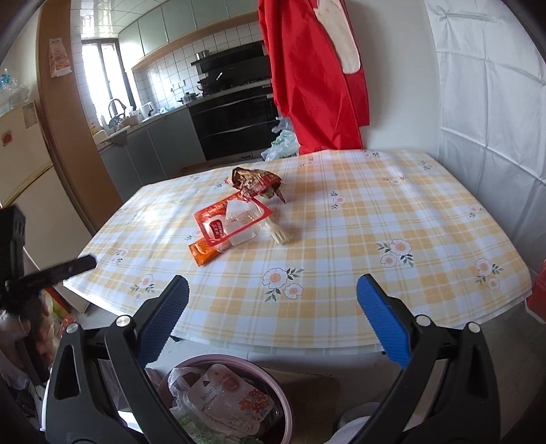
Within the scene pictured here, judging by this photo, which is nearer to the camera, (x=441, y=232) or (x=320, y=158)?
(x=441, y=232)

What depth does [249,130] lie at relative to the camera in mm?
2015

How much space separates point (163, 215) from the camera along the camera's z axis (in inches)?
22.14

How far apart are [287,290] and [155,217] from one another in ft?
1.581

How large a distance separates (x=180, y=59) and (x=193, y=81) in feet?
1.323

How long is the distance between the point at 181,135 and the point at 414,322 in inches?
97.09

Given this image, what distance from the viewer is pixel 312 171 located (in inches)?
22.65

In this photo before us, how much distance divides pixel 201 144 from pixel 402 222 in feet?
7.352

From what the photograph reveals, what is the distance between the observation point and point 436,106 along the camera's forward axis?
47.8cm

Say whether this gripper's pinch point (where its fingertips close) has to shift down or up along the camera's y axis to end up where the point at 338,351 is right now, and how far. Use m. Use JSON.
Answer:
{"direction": "down", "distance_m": 0.125}

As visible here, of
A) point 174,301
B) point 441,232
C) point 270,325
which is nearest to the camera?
point 174,301

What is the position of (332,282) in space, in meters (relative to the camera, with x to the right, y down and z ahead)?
(0.086, 0.093, 0.288)

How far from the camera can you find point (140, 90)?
207.2 centimetres

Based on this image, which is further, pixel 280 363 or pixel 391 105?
pixel 280 363

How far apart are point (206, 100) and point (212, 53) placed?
0.827 metres

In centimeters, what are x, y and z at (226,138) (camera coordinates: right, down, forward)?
(-50.4, -85.3, 208.6)

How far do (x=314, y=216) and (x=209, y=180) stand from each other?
1.391 feet

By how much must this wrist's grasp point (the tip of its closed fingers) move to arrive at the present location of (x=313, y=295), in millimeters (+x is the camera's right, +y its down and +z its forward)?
(54, 71, 148)

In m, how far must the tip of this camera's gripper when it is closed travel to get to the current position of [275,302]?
0.173

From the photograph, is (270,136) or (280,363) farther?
(270,136)

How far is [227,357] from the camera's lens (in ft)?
1.039

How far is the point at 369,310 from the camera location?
0.093 meters

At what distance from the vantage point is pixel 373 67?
46.0cm

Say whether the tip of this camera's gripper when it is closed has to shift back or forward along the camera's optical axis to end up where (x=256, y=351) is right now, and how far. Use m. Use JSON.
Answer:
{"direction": "forward", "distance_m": 0.104}

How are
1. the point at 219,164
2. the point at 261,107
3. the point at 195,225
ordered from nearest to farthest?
the point at 195,225 < the point at 261,107 < the point at 219,164

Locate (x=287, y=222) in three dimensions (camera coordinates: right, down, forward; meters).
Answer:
(0.027, 0.007, 0.421)

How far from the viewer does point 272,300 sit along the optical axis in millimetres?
286
